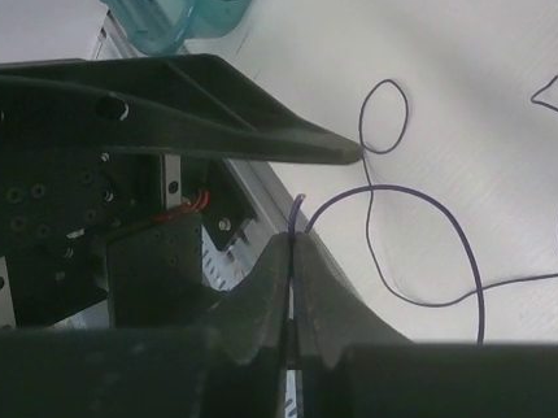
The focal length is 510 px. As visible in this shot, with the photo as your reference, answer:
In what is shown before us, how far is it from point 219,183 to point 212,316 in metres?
0.47

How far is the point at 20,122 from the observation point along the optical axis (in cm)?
14.6

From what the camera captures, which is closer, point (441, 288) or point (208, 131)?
point (208, 131)

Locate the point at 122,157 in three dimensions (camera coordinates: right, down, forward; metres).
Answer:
(-0.062, -0.021, 0.202)

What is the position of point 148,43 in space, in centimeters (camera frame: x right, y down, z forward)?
(-13.1, -16.7, 50.6)

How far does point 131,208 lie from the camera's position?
215 mm

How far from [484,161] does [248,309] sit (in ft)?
1.01

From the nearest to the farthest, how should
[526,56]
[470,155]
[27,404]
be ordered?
[27,404] < [526,56] < [470,155]

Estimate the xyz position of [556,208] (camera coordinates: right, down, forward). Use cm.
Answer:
(18.1, 0.0, 32.3)

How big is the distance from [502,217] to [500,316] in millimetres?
70

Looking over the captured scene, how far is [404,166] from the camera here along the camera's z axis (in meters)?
0.40

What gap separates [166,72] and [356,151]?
7.6cm

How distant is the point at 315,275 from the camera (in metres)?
0.11

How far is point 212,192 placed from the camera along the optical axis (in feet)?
1.85

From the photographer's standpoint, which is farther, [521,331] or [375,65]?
[375,65]

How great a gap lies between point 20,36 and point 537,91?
2.135 ft

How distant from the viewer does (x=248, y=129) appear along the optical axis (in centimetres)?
16.4

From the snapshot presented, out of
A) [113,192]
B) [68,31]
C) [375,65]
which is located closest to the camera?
[113,192]

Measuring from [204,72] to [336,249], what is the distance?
290 mm

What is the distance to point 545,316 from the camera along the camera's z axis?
33.3 centimetres

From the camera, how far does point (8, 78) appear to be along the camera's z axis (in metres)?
0.14

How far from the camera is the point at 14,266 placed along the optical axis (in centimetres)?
18.3

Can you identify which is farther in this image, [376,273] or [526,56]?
[376,273]
